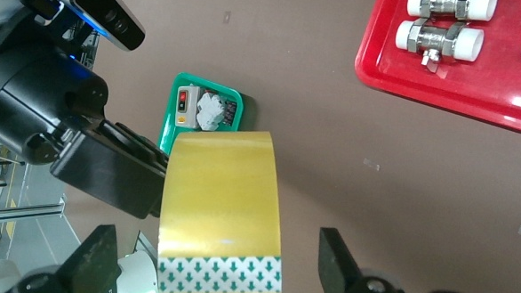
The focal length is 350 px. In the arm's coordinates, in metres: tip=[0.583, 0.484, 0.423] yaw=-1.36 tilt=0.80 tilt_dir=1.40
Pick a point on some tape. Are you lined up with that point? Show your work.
Tape: pixel (219, 230)
Spot straight below the gripper: (221, 234)
Offset right in the picture: about -0.003 m
Offset up in the picture: about 0.003 m
Picture right, in the arm's axes = (cos(yaw), sin(yaw)) = (cos(-1.36), sin(-1.36)) = (0.209, -0.978)
Picture up, in the arm's axes = (-sin(yaw), cos(yaw)) = (0.978, 0.209)
Move = offset right * picture right + offset up * picture up = -0.003 * (0.209, -0.978) + 0.003 * (0.978, 0.209) = (0.002, 0.004) m
New position = tip + move = (0.583, 0.484) + (0.002, 0.004) = (0.585, 0.488) m
Length of the move = sqrt(0.002^2 + 0.004^2) = 0.004 m
Lined up (within 0.02 m)? 0.004 < 0.02, so yes
